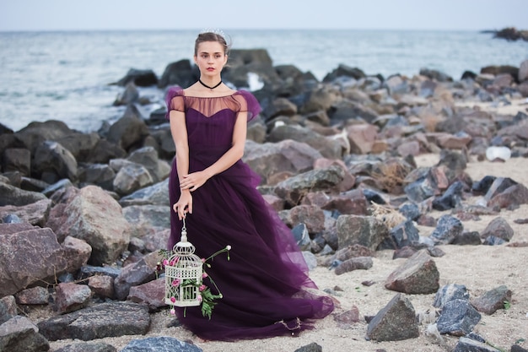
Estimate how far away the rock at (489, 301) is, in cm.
500.6
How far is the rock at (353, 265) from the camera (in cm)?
626.6
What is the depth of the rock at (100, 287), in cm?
555.9
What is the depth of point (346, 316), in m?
4.922
